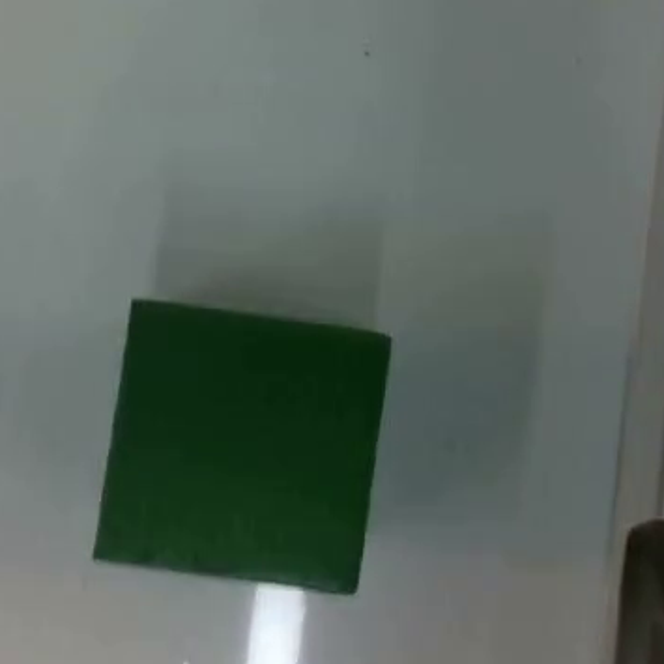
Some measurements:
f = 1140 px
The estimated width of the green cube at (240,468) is 4.8 cm.
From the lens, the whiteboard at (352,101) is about 26.3 cm away.
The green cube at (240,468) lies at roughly 20.7 cm from the camera.
